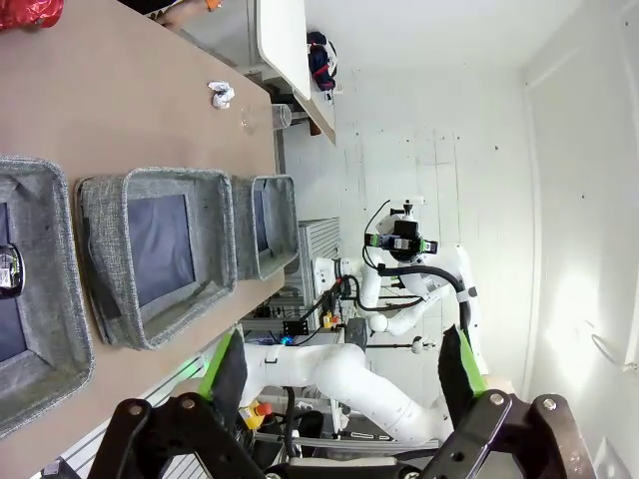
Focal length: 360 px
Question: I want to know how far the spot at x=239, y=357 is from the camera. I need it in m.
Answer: I'd say 0.129 meters.

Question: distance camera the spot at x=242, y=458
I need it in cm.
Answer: That's 7.6 centimeters.

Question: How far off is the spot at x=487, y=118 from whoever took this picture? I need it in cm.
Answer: 318.1 centimeters from the camera.

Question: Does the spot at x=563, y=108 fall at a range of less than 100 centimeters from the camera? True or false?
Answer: False.

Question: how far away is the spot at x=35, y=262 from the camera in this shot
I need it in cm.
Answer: Depth: 29.9 centimeters.

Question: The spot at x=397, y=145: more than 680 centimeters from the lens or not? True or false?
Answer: False.

